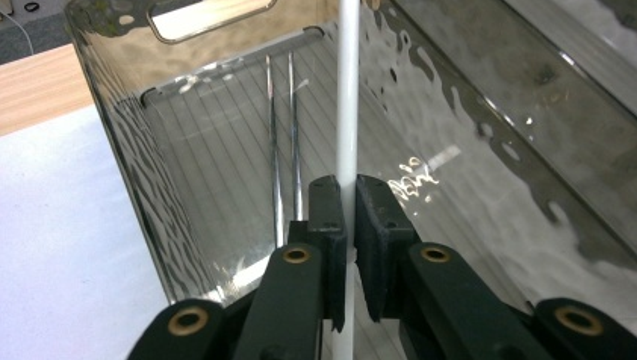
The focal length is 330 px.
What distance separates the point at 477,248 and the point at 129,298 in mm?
199

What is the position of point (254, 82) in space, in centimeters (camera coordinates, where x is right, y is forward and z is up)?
(-4.7, 24.2, 7.2)

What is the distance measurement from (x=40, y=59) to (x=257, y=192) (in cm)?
23.6

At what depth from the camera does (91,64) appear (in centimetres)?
15.8

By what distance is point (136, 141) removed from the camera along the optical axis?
0.547 ft

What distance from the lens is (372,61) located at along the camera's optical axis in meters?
0.217

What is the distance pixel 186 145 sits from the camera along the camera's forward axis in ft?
0.715

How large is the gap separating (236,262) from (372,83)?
149mm

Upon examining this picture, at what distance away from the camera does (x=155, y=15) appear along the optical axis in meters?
0.198

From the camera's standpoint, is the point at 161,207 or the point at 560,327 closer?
the point at 560,327

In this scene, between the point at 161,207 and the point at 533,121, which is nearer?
the point at 161,207

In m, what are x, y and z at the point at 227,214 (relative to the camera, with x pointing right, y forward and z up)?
(-0.055, 0.198, -0.021)

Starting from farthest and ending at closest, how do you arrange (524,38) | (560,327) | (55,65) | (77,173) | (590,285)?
(55,65) > (77,173) > (524,38) > (590,285) > (560,327)

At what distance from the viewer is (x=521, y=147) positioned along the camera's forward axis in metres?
0.141

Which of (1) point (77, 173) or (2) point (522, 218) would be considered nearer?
(2) point (522, 218)

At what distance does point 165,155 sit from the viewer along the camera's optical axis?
215 mm

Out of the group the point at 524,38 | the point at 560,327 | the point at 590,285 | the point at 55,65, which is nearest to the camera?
the point at 560,327

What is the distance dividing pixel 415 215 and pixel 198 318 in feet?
0.544

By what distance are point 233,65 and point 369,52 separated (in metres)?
0.103

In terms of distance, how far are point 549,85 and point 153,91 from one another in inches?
9.82

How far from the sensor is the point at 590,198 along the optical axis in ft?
0.584

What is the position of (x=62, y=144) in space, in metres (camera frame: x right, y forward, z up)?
(-0.171, 0.218, 0.024)

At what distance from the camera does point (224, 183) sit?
0.207 m
